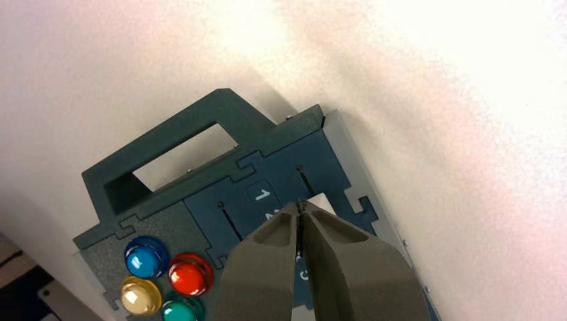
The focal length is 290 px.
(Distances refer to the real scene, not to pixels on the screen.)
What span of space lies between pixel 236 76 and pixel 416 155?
169 mm

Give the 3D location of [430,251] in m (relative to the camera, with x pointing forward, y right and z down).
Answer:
(0.259, 0.136, 0.085)

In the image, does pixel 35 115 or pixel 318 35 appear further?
pixel 35 115

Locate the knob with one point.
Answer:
[322, 202]

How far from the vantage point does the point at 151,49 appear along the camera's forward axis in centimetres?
25.3

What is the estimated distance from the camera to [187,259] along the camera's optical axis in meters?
0.193

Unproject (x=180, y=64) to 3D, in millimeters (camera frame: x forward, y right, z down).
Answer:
(252, -90, -84)

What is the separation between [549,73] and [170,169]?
1.067ft

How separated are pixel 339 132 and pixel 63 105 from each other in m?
0.281

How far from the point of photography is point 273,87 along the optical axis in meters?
0.245

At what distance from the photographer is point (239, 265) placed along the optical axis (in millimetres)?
75

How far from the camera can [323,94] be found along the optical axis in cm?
24.0

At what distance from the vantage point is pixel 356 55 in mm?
228

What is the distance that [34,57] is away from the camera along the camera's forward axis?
0.273m

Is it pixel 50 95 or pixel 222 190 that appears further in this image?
pixel 50 95

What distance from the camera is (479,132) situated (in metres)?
0.227

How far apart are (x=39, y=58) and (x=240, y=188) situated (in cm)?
25.6

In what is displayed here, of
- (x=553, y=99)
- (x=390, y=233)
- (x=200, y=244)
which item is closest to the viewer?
(x=390, y=233)
